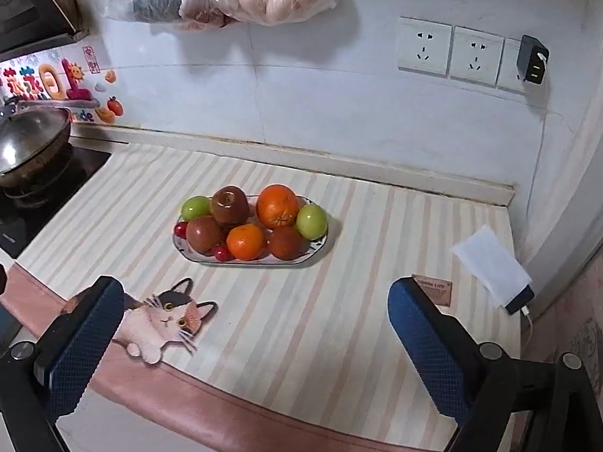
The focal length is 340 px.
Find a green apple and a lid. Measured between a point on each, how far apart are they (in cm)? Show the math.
Green apple: pixel (312, 222), depth ≈ 53.2 cm
Lid: pixel (24, 134), depth ≈ 69.5 cm
Gap in the image plane ≈ 70.2 cm
Depth gap = 69.5 - 53.2 = 16.3 cm
Distance = √(gap in the image plane² + depth gap²) = √(70.2² + 16.3²) = 72.1 cm
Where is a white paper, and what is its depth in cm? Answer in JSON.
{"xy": [483, 254], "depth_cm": 47.6}
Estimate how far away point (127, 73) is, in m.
0.759
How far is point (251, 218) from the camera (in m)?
0.613
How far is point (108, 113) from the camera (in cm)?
89.5
